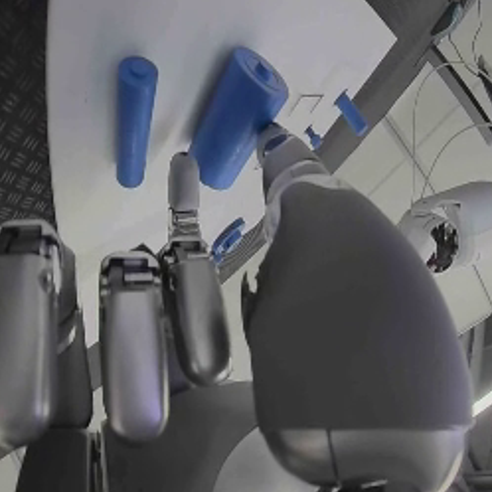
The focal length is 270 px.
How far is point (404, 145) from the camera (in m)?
1.376
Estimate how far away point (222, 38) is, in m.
0.109
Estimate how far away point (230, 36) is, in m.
0.111
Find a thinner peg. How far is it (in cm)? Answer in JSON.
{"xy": [135, 117], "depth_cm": 8.8}
